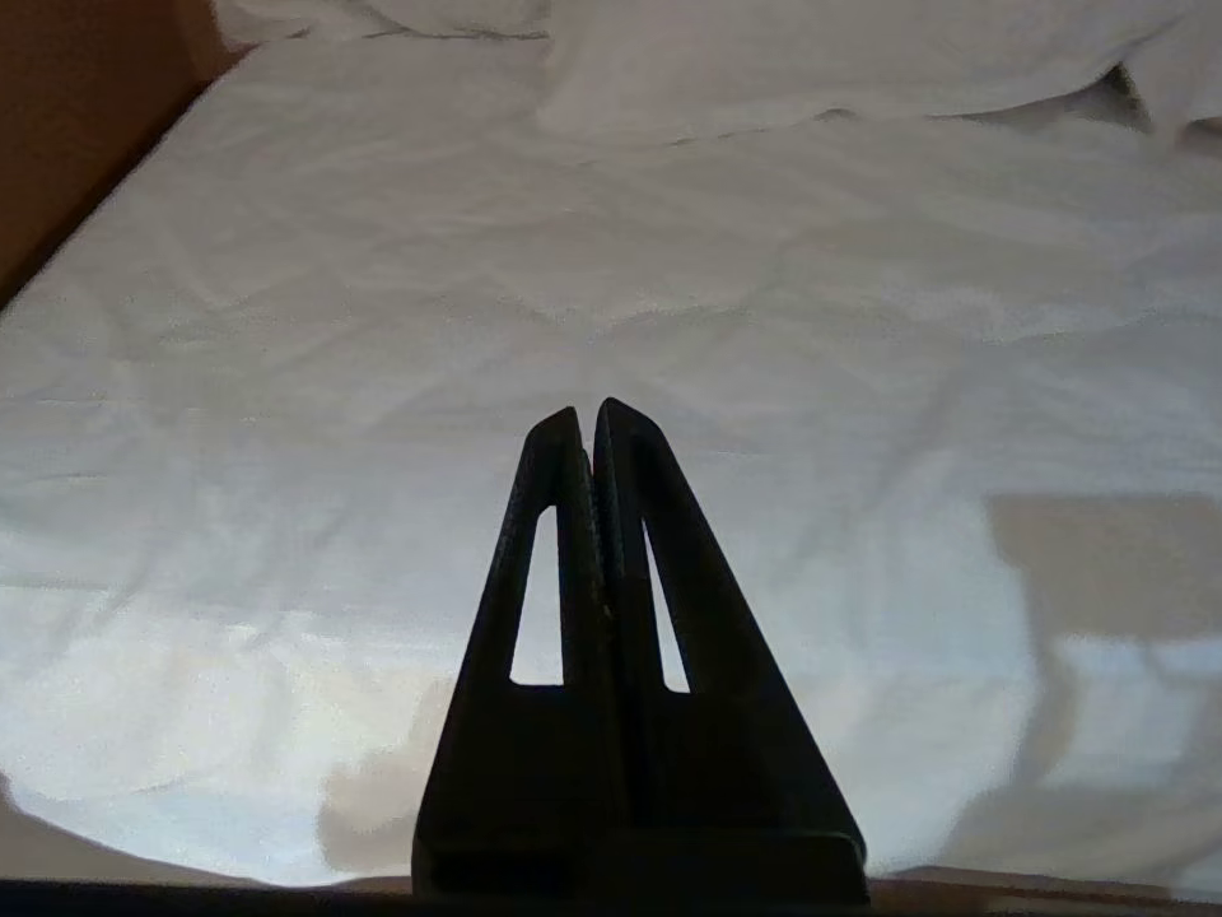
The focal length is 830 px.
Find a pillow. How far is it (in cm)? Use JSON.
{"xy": [670, 68], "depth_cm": 88.2}
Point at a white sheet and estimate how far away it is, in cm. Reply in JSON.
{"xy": [952, 326], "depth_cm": 63.6}
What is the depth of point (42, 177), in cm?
180.5
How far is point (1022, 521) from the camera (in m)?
0.499
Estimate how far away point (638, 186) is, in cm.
82.1
